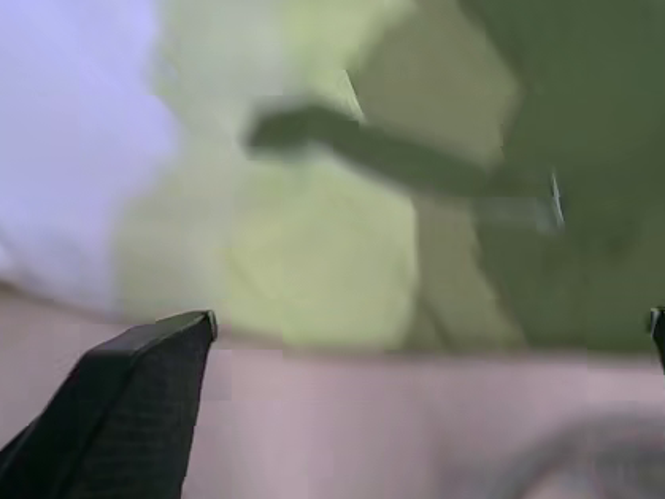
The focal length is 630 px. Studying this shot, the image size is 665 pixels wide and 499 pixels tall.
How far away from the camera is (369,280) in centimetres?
17.2

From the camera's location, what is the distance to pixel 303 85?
203mm

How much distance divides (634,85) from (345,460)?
0.164 metres

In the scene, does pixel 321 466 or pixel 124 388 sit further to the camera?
pixel 321 466

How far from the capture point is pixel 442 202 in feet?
0.611

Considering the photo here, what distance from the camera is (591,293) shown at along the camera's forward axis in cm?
17.7

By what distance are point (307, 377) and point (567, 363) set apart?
73 mm

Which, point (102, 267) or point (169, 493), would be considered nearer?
point (169, 493)

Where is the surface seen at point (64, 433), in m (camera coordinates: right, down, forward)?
(-0.027, 0.018, 0.064)

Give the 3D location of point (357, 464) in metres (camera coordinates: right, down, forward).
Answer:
(0.006, 0.054, 0.155)

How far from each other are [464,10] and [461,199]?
8.2cm

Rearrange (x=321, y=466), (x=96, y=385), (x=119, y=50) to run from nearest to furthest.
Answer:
1. (x=96, y=385)
2. (x=321, y=466)
3. (x=119, y=50)

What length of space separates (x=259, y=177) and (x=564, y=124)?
0.102 meters

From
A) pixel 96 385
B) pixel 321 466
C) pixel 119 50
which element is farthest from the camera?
pixel 119 50

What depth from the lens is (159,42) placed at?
205 millimetres

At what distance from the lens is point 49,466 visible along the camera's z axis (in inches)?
2.39

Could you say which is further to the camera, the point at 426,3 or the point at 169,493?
the point at 426,3

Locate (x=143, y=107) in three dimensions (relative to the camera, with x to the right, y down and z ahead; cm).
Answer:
(-5.5, -4.2, 19.1)

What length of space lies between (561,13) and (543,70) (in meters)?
0.032

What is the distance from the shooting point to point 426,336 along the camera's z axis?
167 millimetres

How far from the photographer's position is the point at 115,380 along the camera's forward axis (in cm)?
7.0

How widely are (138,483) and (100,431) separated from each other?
11 millimetres

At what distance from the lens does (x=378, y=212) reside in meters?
0.182
